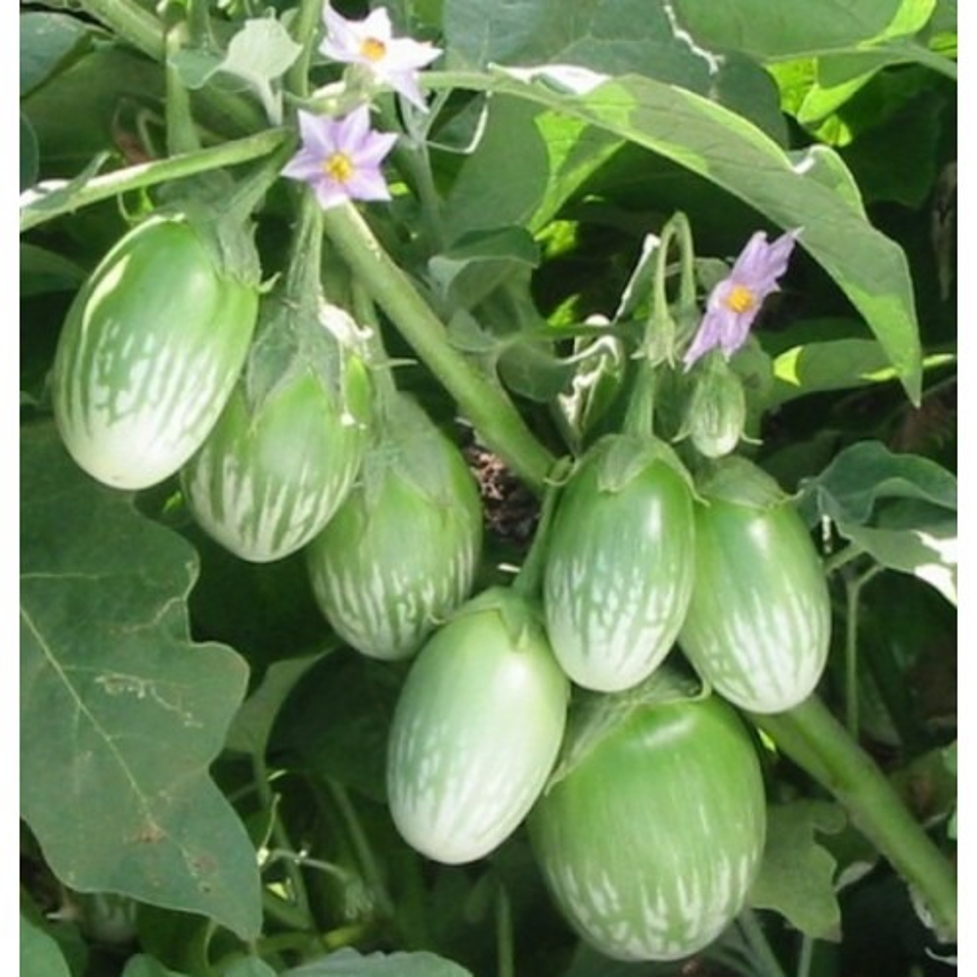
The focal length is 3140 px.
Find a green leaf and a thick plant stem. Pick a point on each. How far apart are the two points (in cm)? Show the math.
Green leaf: at (124, 702), depth: about 79.2 cm
Thick plant stem: at (438, 348), depth: about 79.2 cm
Difference in the image plane: about 11.9 cm
Depth difference = 79.2 - 79.2 = 0.0 cm
Total distance = sqrt(difference in the image plane^2 + depth difference^2) = sqrt(11.9^2 + 0.0^2) = 11.9 cm
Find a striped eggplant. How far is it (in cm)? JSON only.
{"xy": [651, 823], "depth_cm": 81.9}
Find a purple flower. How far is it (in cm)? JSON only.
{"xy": [741, 296], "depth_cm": 79.5}
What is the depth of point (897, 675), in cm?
94.5
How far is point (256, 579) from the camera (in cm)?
89.4
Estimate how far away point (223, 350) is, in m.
0.745
